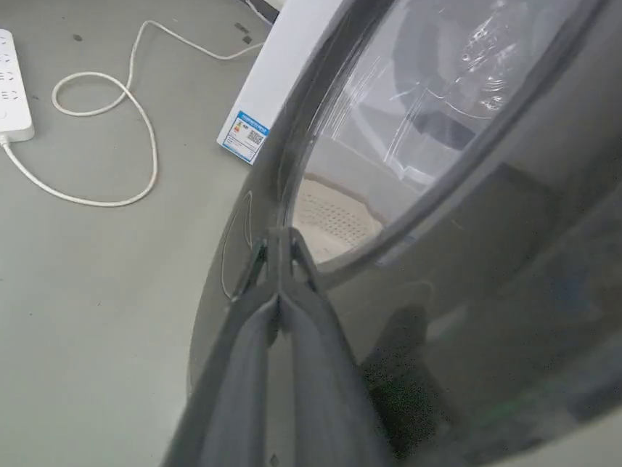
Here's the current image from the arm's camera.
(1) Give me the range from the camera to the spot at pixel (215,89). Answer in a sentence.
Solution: The depth at the spot at pixel (215,89) is 817 millimeters.
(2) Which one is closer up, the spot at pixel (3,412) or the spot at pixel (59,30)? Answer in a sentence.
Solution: Comparing how far the spot at pixel (3,412) and the spot at pixel (59,30) are from the camera, the nearer is the spot at pixel (3,412).
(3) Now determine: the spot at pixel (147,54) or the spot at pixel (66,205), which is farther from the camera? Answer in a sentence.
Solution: Between the spot at pixel (147,54) and the spot at pixel (66,205), the more distant from the lens is the spot at pixel (147,54).
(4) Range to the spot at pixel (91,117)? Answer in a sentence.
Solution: Looking through the camera, the spot at pixel (91,117) is about 638 millimeters away.
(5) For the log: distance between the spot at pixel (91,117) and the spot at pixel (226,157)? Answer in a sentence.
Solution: The segment joining the spot at pixel (91,117) and the spot at pixel (226,157) has a length of 268 millimeters.
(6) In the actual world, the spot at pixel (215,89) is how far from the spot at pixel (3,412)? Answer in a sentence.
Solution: The vector from the spot at pixel (215,89) to the spot at pixel (3,412) has a length of 715 millimeters.
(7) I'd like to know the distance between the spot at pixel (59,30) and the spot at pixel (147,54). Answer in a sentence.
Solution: Measured in 3D, the distance from the spot at pixel (59,30) to the spot at pixel (147,54) is 180 millimeters.
